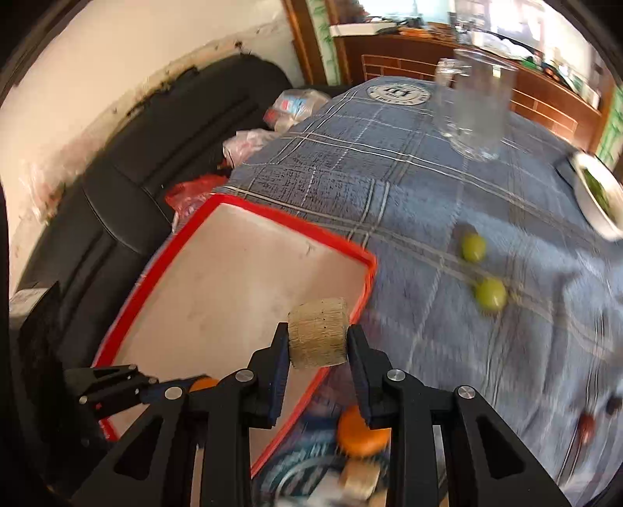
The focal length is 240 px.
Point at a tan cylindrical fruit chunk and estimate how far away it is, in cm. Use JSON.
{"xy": [318, 332], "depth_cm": 10.5}
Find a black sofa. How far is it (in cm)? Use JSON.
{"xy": [136, 148], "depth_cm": 60.9}
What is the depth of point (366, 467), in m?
0.118
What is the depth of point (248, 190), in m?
0.271
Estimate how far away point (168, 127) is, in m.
0.667
